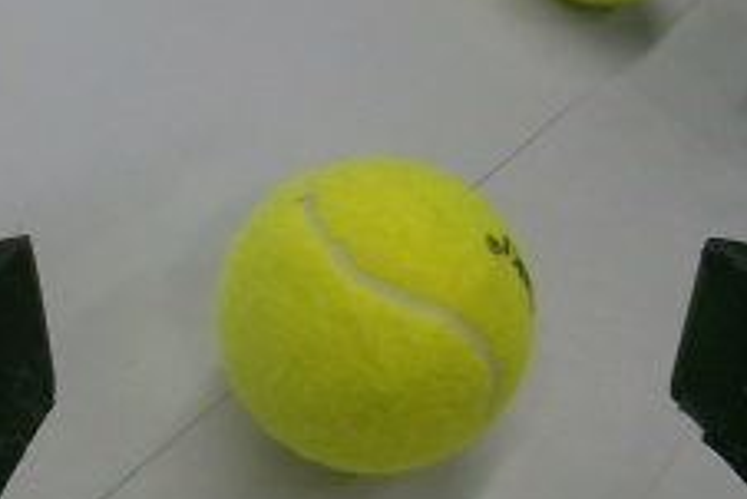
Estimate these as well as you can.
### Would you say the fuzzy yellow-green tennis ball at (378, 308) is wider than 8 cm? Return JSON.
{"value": false}

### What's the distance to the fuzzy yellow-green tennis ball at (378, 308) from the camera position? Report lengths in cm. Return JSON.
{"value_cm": 12.3}

